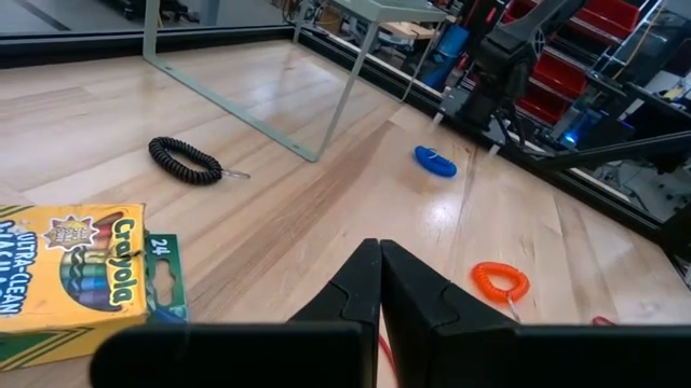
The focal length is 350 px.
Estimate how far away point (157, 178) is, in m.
0.251
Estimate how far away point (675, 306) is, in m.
0.413
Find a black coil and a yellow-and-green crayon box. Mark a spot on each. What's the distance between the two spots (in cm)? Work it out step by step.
Black coil: pixel (202, 178), depth: about 26.1 cm
Yellow-and-green crayon box: pixel (72, 279), depth: about 15.4 cm
Difference in the image plane: about 5.2 cm
Depth difference = 26.1 - 15.4 = 10.7 cm
Straight-line distance = sqrt(difference in the image plane^2 + depth difference^2) = sqrt(5.2^2 + 10.7^2) = 11.9 cm
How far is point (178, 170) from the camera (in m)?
0.256
